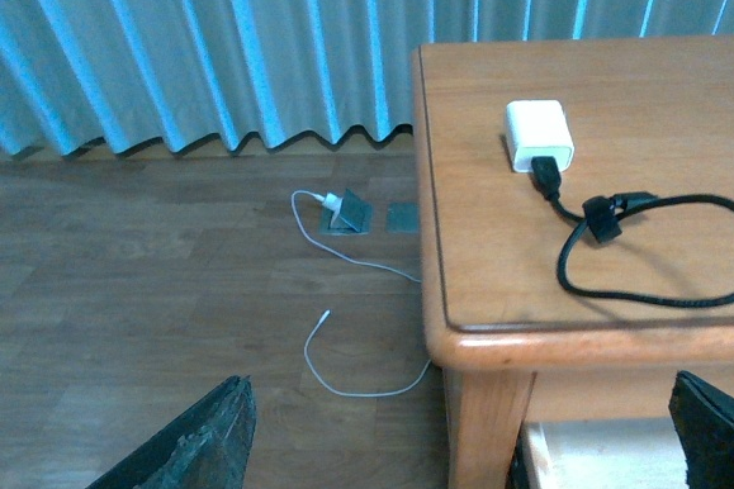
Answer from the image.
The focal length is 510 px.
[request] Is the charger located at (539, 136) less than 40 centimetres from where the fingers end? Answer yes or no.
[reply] yes
